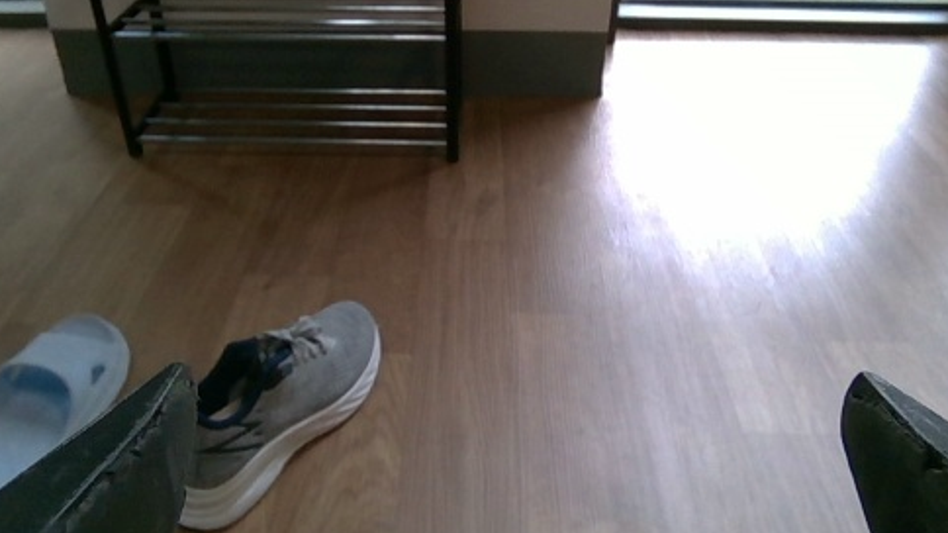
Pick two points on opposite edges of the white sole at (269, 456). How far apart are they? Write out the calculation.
Physical size: about 21.2 cm
Edge pixels: (185, 526), (377, 368)
Apparent size = sqrt((377 - 185)^2 + (526 - 368)^2) = 249 px
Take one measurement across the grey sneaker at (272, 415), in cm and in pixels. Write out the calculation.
Physical size: about 10.2 cm
Edge pixels: (220, 358), (301, 446)
Apparent size = sqrt((301 - 220)^2 + (446 - 358)^2) = 120 px
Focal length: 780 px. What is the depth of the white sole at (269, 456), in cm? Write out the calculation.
Distance = focal length * physical size / apparent size = 780 * 21.2 / 249 = 66.4 cm
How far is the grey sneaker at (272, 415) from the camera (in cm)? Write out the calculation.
Distance = focal length * physical size / apparent size = 780 * 10.2 / 120 = 66.3 cm
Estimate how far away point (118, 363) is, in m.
0.725
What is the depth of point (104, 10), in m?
1.198
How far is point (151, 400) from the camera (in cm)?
8.7
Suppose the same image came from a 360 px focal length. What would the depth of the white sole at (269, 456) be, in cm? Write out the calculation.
Distance = focal length * physical size / apparent size = 360 * 21.2 / 249 = 30.7 cm
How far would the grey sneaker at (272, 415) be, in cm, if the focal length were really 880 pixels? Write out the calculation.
Distance = focal length * physical size / apparent size = 880 * 10.2 / 120 = 74.8 cm
